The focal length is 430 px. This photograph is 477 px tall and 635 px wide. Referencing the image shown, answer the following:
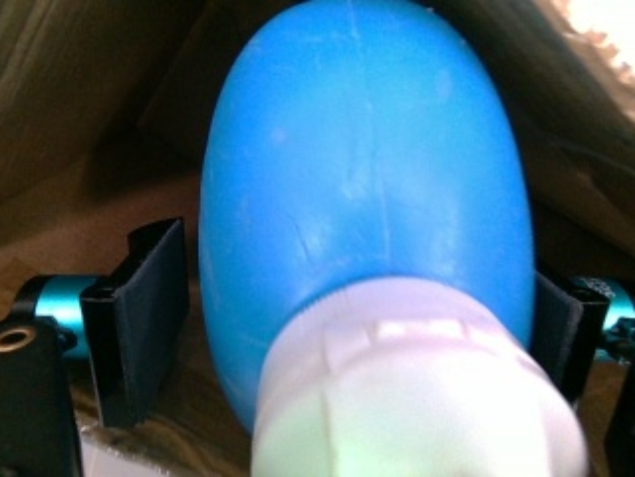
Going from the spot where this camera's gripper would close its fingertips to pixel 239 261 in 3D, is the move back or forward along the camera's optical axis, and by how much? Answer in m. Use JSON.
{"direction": "back", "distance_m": 0.052}

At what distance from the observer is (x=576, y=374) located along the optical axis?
7.8 centimetres

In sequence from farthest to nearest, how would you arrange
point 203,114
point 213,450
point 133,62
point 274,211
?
point 203,114
point 133,62
point 213,450
point 274,211

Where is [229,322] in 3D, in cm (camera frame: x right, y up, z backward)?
(-1.3, -1.2, -6.3)

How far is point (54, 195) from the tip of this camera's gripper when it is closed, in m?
0.085

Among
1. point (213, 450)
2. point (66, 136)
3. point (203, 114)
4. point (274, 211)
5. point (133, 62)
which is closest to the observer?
point (274, 211)

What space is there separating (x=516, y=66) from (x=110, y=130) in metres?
0.161

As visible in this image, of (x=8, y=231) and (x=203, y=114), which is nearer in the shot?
(x=8, y=231)

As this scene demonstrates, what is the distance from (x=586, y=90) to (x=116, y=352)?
3.36 inches

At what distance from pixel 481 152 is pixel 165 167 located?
17.0cm

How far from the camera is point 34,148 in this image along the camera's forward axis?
0.342 feet

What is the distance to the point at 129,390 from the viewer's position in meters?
0.070

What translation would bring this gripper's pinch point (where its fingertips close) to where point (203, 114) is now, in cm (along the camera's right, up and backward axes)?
(-6.3, 7.5, -11.5)

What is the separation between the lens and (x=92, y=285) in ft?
0.233

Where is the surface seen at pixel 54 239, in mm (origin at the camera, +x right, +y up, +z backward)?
(-71, 0, -111)

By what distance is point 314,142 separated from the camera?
61 millimetres

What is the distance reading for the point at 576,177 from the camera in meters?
0.110

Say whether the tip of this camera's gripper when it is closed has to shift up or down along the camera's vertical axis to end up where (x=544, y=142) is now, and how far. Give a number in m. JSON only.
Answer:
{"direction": "up", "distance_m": 0.030}

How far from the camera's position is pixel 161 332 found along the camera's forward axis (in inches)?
3.23

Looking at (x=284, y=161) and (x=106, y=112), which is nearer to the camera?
(x=284, y=161)

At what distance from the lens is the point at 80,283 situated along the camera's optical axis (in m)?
0.072

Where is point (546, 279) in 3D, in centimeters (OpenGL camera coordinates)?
(4.2, -0.7, -8.2)

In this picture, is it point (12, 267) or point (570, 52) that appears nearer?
point (570, 52)

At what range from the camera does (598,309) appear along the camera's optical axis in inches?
2.97
